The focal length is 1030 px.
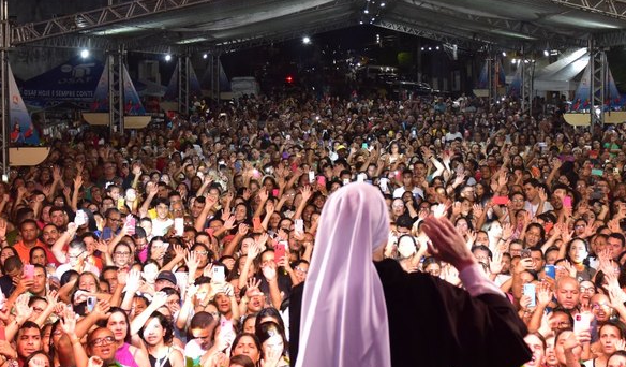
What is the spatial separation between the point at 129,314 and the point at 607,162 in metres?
9.88

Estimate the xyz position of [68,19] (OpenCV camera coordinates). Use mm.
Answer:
(-3540, -2363, 14777)

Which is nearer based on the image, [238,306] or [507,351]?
[507,351]

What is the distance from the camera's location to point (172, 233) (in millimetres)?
9599

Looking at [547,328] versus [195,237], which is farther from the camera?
[195,237]

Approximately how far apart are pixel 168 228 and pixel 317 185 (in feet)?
8.93

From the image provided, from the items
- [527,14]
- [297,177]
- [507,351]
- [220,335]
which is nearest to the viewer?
[507,351]

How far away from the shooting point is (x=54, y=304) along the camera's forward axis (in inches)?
263

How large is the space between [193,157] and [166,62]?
29550 mm

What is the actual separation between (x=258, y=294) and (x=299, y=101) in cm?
3286

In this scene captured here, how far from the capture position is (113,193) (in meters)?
11.9

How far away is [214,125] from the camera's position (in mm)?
22656

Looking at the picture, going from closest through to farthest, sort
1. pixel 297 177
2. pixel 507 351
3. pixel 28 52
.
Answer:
pixel 507 351 → pixel 297 177 → pixel 28 52

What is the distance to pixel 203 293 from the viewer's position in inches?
277

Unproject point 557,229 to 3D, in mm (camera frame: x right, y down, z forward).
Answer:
(2220, 411, 9305)

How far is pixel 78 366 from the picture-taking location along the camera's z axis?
606cm

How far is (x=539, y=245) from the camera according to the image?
8.90 metres

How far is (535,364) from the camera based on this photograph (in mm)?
6213

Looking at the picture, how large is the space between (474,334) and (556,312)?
11.5 feet

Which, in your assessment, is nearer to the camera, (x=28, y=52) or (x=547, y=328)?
(x=547, y=328)

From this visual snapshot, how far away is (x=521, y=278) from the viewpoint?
7501 millimetres

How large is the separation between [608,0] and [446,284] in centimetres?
1220

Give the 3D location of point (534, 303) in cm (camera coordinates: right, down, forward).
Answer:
(149, 80, 694)
